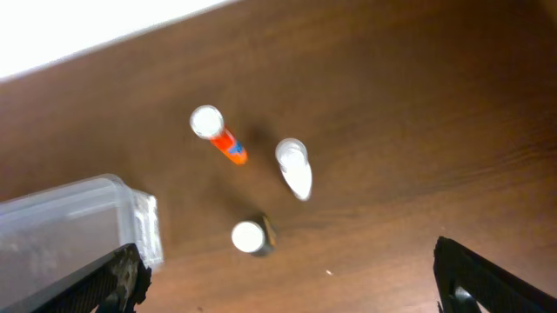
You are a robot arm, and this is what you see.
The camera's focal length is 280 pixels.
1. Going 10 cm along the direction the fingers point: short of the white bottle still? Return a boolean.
true
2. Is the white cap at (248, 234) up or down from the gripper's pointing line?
down
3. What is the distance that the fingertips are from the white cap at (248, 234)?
20.4 cm
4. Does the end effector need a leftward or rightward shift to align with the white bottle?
right
